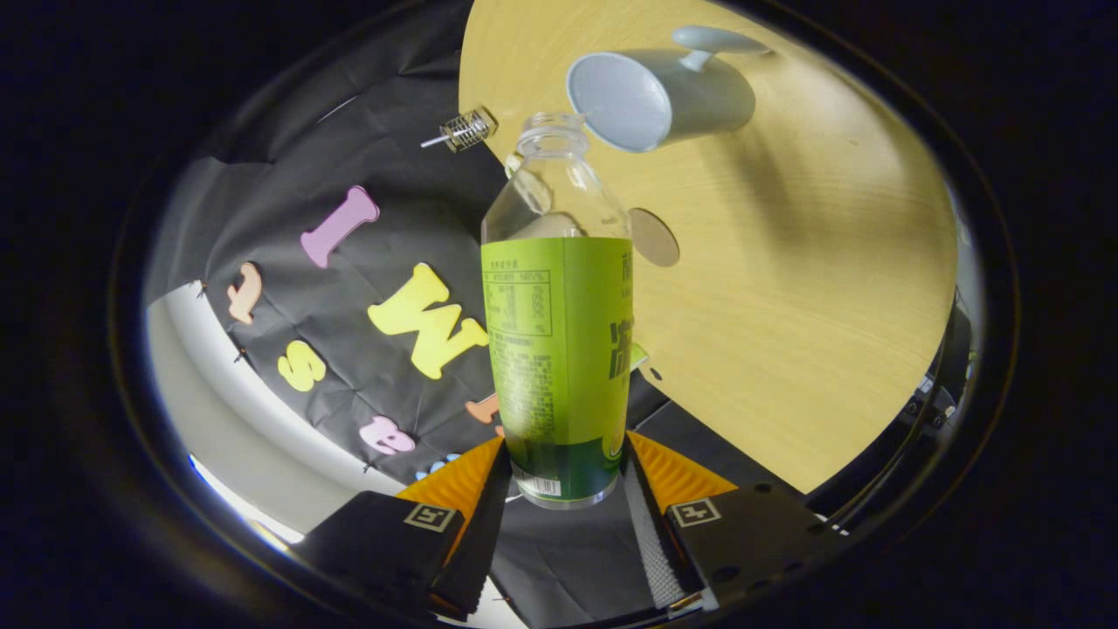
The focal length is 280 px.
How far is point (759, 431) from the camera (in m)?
0.452
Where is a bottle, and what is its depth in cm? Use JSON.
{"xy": [559, 349], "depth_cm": 9.2}
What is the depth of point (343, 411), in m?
0.841
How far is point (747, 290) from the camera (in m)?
0.286
